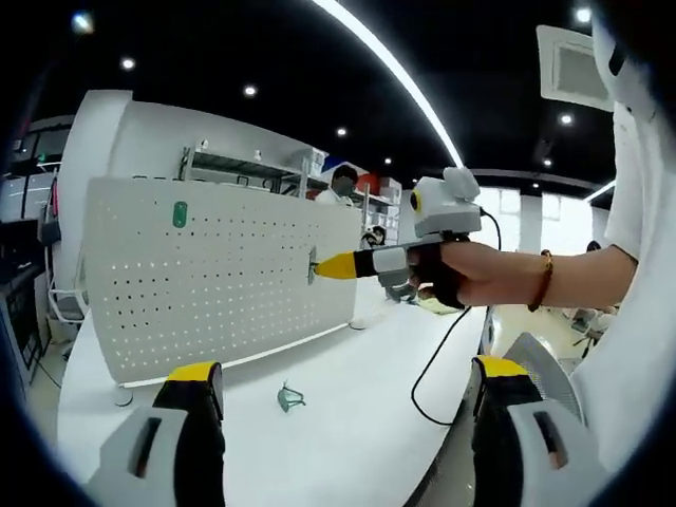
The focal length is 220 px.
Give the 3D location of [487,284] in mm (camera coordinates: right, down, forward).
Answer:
(143, 26, 190)

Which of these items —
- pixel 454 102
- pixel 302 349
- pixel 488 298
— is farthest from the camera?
pixel 454 102

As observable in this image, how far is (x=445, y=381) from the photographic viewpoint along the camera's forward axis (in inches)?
15.85

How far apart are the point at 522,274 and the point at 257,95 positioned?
3.330 meters

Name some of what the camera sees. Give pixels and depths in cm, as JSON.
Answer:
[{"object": "white pegboard", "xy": [217, 275], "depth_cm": 37.7}, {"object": "white table", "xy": [350, 423], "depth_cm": 29.3}]

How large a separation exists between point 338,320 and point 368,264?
1.657 ft

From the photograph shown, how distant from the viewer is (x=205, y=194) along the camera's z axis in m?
0.334

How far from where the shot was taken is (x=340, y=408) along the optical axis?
33.0 cm

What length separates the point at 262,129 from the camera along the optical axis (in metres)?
2.770

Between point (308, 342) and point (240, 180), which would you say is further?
point (240, 180)

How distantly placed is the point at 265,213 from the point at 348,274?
0.972 ft

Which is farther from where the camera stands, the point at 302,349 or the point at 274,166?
the point at 274,166

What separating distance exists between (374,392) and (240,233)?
1.336 ft

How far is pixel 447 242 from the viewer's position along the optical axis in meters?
0.202

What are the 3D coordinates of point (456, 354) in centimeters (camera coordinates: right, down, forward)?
(31.1, 26.4, 52.1)

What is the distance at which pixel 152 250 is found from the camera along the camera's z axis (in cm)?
27.0

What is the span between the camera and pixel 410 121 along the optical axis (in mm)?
3066

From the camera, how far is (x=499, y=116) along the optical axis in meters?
2.232
